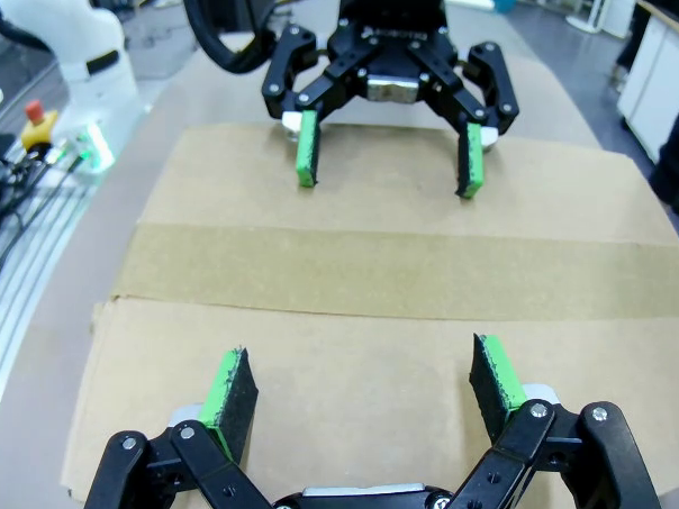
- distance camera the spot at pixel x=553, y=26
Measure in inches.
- 118.8 inches
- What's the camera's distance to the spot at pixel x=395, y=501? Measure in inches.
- 2.9 inches
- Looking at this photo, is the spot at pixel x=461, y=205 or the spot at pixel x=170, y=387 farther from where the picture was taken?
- The spot at pixel x=461, y=205
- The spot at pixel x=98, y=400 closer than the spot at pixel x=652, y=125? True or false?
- True
